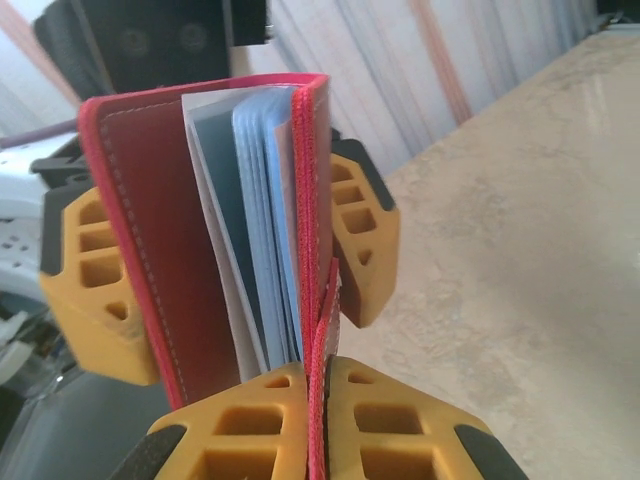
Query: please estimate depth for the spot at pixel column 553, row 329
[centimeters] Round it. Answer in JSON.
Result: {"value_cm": 35}
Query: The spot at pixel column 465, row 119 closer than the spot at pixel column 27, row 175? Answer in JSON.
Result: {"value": false}
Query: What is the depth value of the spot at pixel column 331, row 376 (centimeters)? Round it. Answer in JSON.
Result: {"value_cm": 8}
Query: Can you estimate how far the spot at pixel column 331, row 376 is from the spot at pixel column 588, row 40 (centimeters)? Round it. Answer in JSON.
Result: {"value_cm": 82}
